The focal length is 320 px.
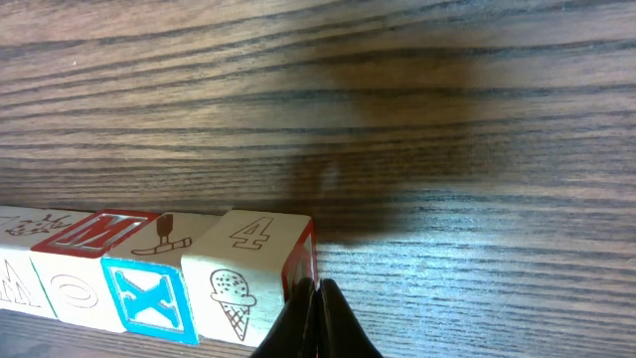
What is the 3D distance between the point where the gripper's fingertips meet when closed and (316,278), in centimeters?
1.9

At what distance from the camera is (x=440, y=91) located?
3.28 inches

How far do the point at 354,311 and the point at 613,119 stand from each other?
9.4cm

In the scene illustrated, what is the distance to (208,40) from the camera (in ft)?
0.309

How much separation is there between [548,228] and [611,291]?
2.7 cm

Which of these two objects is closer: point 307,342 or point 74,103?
point 307,342

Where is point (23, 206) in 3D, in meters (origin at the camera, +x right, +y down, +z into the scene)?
(-0.132, 0.013, 0.144)

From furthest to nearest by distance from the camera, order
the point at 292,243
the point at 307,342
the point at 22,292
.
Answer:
1. the point at 22,292
2. the point at 292,243
3. the point at 307,342

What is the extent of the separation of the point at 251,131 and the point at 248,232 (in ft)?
0.103

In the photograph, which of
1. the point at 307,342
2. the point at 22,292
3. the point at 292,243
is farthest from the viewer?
the point at 22,292

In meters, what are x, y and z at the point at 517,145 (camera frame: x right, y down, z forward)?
(0.053, -0.008, 0.083)

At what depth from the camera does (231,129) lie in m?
0.103

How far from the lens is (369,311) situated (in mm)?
116

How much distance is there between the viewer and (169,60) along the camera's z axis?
0.326ft

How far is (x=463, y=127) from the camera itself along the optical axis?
8.5 cm

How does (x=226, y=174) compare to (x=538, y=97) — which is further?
(x=226, y=174)

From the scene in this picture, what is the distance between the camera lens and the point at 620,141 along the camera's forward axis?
77 millimetres

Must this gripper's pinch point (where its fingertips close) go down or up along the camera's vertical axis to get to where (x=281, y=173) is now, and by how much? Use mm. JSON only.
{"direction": "up", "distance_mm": 36}

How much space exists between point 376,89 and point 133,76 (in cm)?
7.9

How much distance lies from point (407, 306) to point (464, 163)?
0.178 feet

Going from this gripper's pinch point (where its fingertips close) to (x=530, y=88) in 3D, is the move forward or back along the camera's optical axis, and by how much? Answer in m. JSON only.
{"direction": "back", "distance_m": 0.017}

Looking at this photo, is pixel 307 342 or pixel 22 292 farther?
pixel 22 292

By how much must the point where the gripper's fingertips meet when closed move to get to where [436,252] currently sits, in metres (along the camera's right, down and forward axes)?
(0.038, -0.012, 0.006)

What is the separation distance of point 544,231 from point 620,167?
0.023 m

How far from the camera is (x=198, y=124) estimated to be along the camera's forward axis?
105 millimetres

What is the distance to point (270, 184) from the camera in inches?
4.20

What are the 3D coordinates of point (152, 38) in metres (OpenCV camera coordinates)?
(-0.050, -0.043, 0.098)
